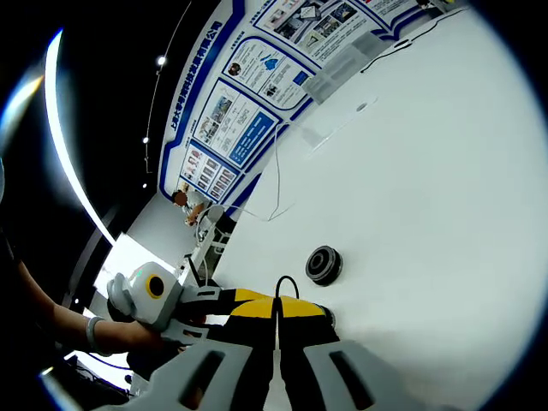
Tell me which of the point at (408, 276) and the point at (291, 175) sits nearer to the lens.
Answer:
The point at (408, 276) is closest.
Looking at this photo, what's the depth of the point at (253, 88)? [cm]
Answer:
Depth: 182.5 cm.
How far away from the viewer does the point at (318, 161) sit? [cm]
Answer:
Maybe 42.5 cm.
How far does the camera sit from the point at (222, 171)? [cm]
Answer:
300.2 cm or so.
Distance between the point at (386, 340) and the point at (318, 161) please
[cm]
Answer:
I'd say 40.0 cm.
